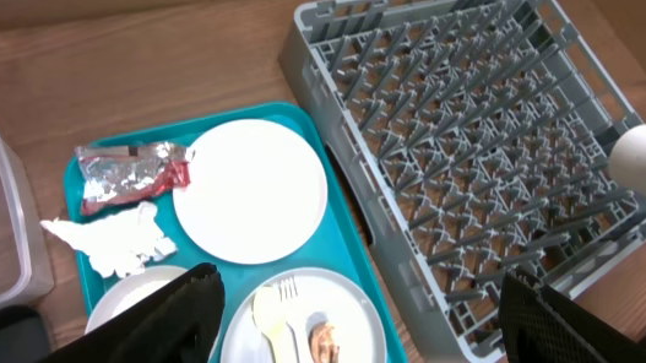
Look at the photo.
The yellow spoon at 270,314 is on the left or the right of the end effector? Left.
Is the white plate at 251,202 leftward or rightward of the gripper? Left.
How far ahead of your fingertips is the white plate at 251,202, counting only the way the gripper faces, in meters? 0.349 m.
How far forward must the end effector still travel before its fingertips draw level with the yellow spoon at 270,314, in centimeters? 24.9 cm.
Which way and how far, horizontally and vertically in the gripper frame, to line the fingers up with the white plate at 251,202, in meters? 0.141 m to the left, 0.218 m down.
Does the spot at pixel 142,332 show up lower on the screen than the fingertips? Yes.
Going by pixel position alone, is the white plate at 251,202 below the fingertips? No.
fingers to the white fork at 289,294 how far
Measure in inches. 16.2 in.
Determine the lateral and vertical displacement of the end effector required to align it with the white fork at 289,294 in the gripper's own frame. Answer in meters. 0.086 m to the left, 0.296 m down.
